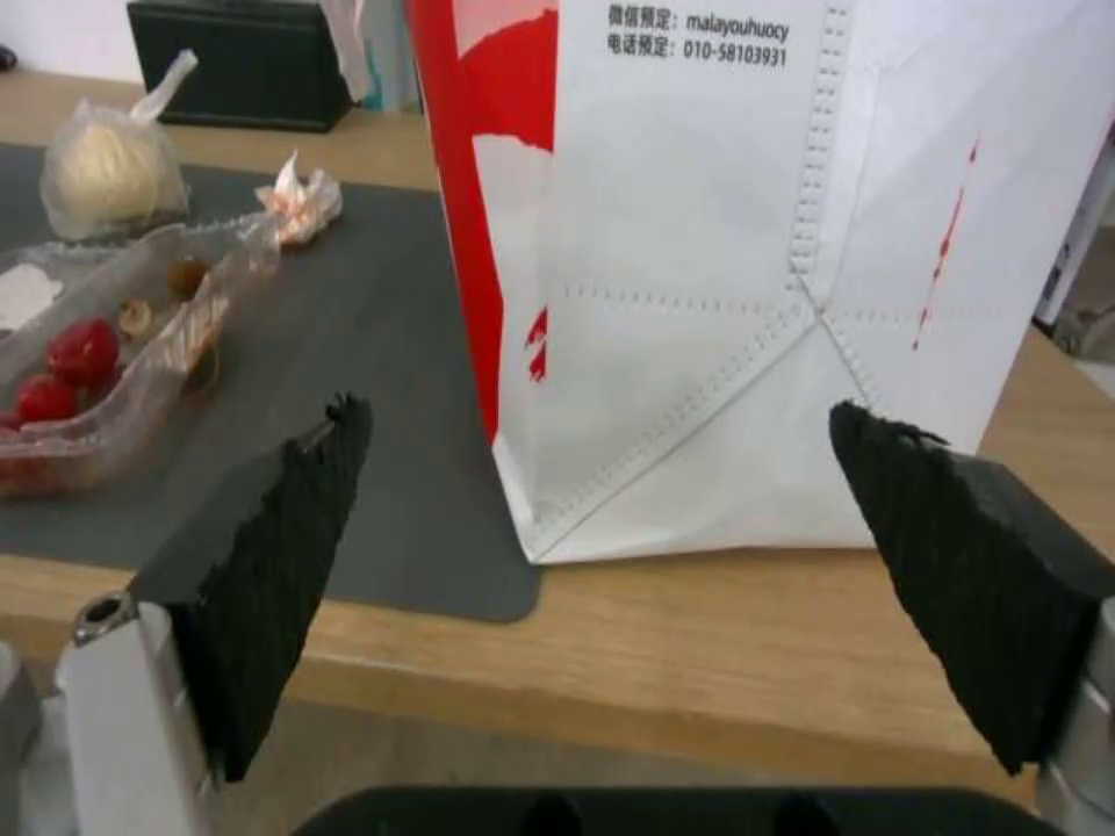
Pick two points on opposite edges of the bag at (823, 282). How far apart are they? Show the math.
True size ≈ 23.9 cm
Endpoints: (459, 282), (1045, 282)
Apparent size = 1045 - 459 = 586 px
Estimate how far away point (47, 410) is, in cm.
26.9
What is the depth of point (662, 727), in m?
0.22
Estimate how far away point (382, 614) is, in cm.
23.9
